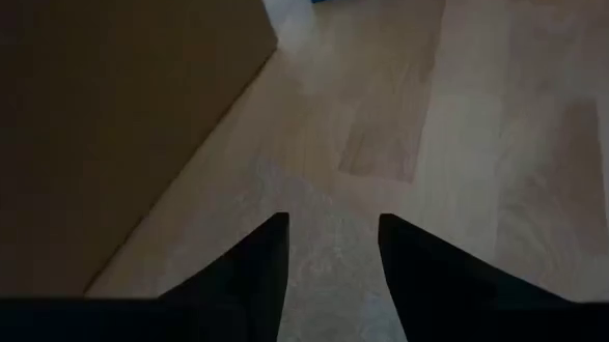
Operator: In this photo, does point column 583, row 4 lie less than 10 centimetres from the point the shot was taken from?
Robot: no
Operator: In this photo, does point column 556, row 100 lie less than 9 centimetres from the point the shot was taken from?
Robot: no
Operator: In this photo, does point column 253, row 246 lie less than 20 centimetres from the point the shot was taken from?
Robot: yes
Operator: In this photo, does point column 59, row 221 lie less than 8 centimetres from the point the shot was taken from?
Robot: no
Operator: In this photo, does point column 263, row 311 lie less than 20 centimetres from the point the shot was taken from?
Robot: yes
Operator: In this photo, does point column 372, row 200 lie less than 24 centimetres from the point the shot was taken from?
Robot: yes
